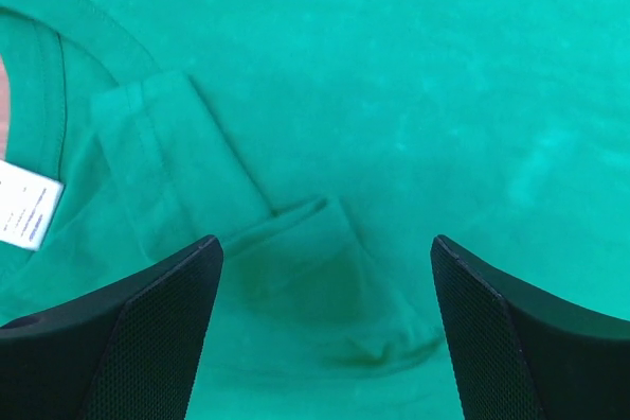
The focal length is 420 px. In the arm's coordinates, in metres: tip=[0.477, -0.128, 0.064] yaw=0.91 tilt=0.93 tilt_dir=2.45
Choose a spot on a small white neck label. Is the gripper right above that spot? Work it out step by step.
Small white neck label: pixel (29, 196)
Where the gripper would land: (324, 240)
Gap right in the picture ≈ -0.131 m
Gap up in the picture ≈ 0.020 m
Picture right, in the arm's axes = (cos(yaw), sin(yaw)) = (cos(0.91), sin(0.91)) = (0.614, 0.790)
Picture up, in the arm's axes = (-sin(yaw), cos(yaw)) = (-0.790, 0.614)
Move = gap right × picture right + gap up × picture up = -0.131 × (0.614, 0.790) + 0.020 × (-0.790, 0.614) = (-0.096, -0.091) m
Target = tip + move = (0.477, -0.128) + (-0.096, -0.091) = (0.381, -0.219) m
Distance to move = √((-0.096)² + (-0.091)²) = 0.132 m
Lined up (within 0.02 m)? 0.132 ≥ 0.02, so no
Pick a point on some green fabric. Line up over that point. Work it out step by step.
Green fabric: pixel (325, 101)
Where the gripper would land: (324, 240)
Gap right in the picture ≈ 0.002 m
Gap up in the picture ≈ 0.063 m
Picture right, in the arm's axes = (cos(yaw), sin(yaw)) = (cos(0.91), sin(0.91)) = (0.614, 0.790)
Picture up, in the arm's axes = (-sin(yaw), cos(yaw)) = (-0.790, 0.614)
Move = gap right × picture right + gap up × picture up = 0.002 × (0.614, 0.790) + 0.063 × (-0.790, 0.614) = (-0.049, 0.040) m
Target = tip + move = (0.477, -0.128) + (-0.049, 0.040) = (0.428, -0.088) m
Distance to move = √((-0.049)² + 0.040²) = 0.063 m
Already lined up (within 0.02 m)? 0.063 ≥ 0.02, so no
